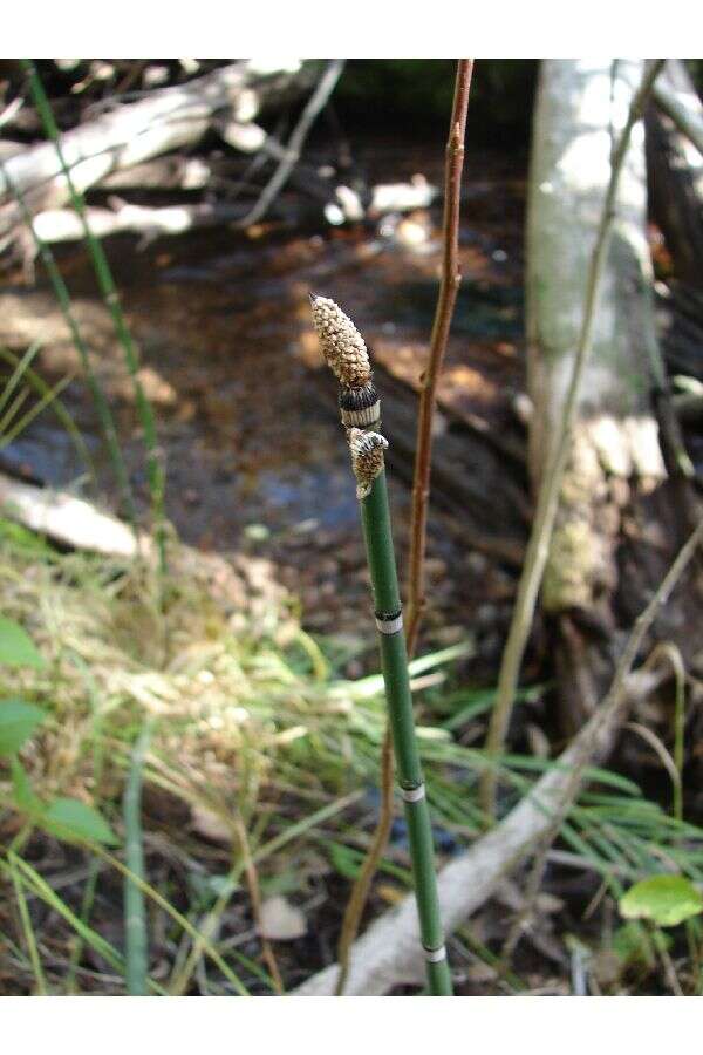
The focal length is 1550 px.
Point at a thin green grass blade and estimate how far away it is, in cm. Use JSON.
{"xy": [111, 308], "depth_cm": 101.4}
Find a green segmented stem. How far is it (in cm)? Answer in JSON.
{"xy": [403, 728], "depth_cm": 62.2}
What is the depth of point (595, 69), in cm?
148.1
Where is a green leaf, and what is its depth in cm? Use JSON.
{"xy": [77, 822], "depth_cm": 79.9}
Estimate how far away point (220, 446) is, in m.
1.469
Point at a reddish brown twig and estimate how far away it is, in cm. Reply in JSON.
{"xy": [420, 495], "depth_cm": 65.4}
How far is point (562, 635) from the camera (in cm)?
115.8
